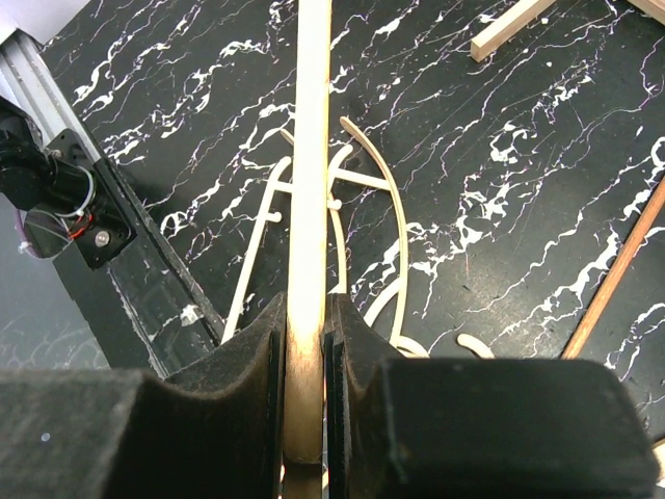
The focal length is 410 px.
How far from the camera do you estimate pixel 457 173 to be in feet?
1.291

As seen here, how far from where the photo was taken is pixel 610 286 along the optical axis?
1.099 ft

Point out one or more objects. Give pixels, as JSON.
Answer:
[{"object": "tan wooden hanger", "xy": [401, 239]}]

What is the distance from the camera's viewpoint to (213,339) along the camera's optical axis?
16.96 inches

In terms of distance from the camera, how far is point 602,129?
36.7cm

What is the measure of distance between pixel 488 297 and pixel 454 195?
10.1 centimetres

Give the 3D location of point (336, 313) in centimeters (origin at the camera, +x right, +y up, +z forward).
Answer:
(0.1, -1.7, 11.7)

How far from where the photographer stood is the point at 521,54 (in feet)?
1.314

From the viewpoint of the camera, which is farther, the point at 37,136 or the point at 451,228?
the point at 37,136

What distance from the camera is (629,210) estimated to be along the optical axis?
0.348 m

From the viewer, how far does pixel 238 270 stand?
0.433 m

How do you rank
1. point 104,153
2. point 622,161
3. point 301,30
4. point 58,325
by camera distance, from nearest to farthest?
point 301,30 → point 622,161 → point 58,325 → point 104,153

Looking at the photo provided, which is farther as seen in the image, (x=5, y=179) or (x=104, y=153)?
(x=104, y=153)

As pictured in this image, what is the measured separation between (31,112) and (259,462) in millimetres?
690

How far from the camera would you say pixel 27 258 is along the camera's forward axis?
51.6 centimetres

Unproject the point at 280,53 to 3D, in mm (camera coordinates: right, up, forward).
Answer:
(-62, 234, 476)

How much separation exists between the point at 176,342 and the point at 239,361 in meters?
0.395

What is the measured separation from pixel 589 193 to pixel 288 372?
1.163 feet
